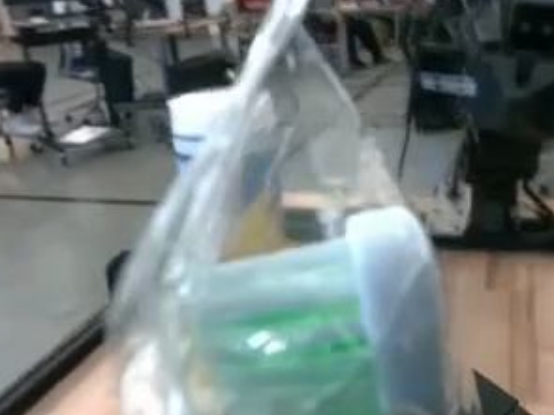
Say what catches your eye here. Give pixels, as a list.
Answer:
- clear wrapper (292, 316)

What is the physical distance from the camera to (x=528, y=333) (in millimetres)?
612

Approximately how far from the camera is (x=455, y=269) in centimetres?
75.5

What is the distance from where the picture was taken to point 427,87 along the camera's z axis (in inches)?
21.38

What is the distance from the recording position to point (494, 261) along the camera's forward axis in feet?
2.519

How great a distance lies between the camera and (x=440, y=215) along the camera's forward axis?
771 millimetres

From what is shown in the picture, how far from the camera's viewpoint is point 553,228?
0.743 metres

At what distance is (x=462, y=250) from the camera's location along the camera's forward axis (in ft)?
2.553

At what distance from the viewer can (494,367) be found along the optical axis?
56.0 cm
